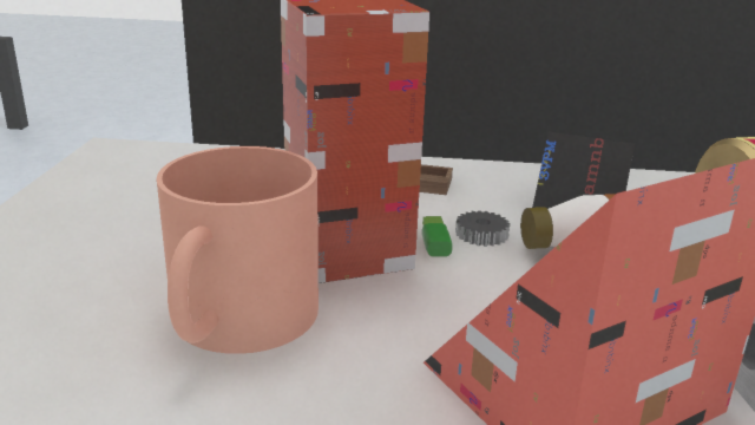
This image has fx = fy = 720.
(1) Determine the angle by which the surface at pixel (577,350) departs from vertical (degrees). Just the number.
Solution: 0
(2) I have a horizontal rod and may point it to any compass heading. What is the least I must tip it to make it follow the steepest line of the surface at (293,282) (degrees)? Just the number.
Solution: 90
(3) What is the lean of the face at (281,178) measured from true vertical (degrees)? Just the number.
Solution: 0
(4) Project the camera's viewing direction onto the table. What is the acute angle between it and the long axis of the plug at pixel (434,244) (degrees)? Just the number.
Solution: 5
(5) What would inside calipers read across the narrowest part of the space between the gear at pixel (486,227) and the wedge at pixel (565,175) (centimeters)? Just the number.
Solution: 3
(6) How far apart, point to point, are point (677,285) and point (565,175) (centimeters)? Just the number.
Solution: 29
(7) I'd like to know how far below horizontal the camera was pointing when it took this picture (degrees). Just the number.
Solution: 25
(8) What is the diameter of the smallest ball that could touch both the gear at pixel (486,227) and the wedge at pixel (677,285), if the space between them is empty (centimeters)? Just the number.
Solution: 9
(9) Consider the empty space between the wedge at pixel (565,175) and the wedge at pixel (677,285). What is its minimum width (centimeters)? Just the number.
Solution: 13
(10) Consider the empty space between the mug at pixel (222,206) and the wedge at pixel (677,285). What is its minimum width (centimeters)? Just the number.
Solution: 7
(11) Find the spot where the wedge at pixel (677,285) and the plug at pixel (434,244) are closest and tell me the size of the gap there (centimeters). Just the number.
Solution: 9
